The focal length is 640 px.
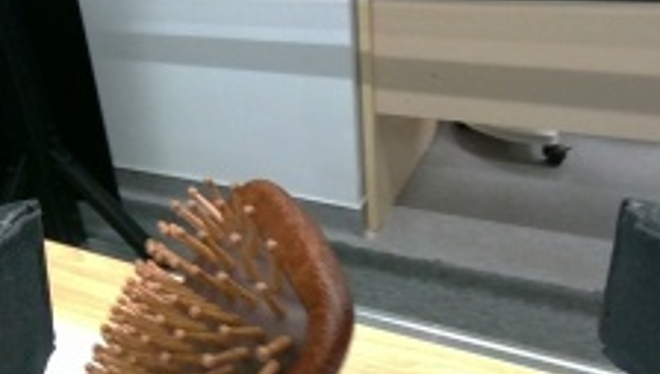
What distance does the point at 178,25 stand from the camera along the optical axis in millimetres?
1507

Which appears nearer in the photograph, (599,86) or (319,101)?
(599,86)

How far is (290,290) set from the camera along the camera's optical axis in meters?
0.164

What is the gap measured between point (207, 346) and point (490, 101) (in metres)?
1.265

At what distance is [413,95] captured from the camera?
1413 millimetres

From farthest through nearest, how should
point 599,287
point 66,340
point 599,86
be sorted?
point 599,287
point 599,86
point 66,340

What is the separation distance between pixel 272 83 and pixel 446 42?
0.407 meters

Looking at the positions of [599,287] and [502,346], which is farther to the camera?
[599,287]

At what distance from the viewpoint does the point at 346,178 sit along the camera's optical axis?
1.549m

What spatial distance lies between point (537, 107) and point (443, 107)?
189 mm

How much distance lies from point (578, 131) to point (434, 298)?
17.65 inches

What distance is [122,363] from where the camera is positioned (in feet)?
0.592

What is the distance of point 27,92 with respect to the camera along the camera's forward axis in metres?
1.389

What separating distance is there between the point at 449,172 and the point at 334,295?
171.3 cm

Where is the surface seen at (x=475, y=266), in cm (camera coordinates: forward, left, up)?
(147.4, -32.3, -17.9)

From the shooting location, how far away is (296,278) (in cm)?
16.5

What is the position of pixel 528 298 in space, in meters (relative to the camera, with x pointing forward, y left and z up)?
(1.377, -0.410, -0.233)

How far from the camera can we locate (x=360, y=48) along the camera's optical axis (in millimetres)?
1381

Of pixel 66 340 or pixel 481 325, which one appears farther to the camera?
pixel 481 325

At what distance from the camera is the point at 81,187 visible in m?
1.482

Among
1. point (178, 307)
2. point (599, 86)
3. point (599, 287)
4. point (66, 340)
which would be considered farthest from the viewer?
point (599, 287)

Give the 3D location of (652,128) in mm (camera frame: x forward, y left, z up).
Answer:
(1263, -603, 111)

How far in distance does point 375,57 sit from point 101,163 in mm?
710
